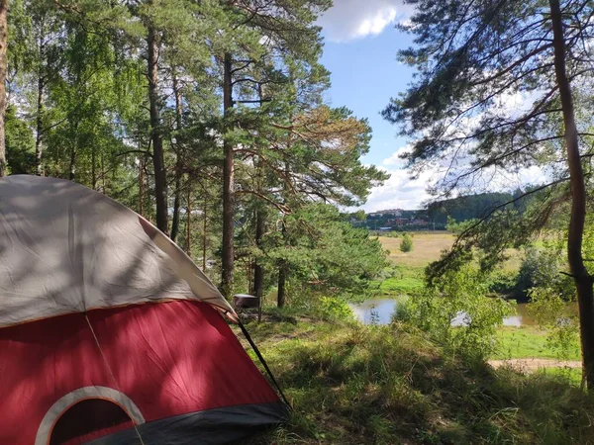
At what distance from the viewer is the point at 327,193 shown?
12.9 metres

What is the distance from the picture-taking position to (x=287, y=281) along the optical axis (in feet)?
43.2

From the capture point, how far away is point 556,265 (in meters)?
12.1

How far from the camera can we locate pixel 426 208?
7.27 meters

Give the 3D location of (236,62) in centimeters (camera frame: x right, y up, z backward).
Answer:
(-178, 467, -1113)

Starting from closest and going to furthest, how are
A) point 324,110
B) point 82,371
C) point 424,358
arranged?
point 82,371 < point 424,358 < point 324,110

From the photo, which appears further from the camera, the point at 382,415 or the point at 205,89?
the point at 205,89

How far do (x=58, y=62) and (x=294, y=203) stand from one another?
9.20m

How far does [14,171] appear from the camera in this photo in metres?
13.9

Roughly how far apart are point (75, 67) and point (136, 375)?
12.4 meters

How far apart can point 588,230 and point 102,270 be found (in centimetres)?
1303

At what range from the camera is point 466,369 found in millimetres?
4438

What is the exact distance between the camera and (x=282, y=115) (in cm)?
931

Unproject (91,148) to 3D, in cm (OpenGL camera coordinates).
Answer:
(-722, 259, -1339)

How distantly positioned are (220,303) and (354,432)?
1.65m

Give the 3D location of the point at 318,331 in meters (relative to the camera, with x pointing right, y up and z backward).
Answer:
(0.39, -2.02, -7.02)

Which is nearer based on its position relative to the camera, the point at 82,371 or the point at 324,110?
the point at 82,371

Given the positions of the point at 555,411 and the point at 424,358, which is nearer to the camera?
the point at 555,411

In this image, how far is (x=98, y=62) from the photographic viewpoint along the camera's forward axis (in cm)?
1200

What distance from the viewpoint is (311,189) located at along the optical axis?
12859mm

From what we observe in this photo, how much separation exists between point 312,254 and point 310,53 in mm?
5604

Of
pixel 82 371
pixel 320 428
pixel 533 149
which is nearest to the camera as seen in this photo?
pixel 82 371

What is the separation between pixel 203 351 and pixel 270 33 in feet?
31.8
